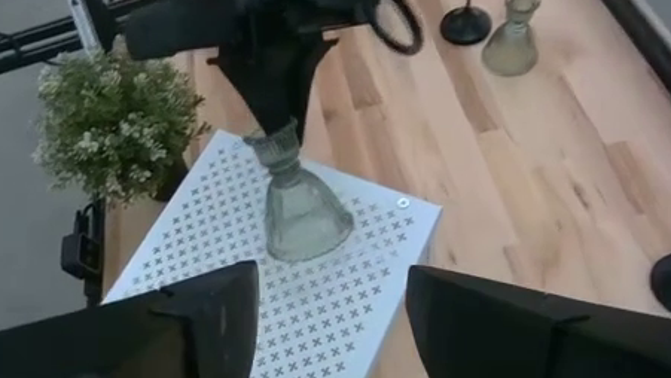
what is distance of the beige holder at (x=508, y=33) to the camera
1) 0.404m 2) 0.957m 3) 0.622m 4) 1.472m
3) 0.622m
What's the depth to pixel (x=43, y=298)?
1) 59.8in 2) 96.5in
1) 59.8in
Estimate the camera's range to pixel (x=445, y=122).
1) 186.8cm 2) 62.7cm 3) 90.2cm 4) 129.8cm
2) 62.7cm
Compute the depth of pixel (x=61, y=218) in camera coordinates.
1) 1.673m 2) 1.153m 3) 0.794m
1) 1.673m
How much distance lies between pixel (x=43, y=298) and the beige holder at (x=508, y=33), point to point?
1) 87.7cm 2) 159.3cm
2) 159.3cm
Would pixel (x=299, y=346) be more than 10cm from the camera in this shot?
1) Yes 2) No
1) Yes
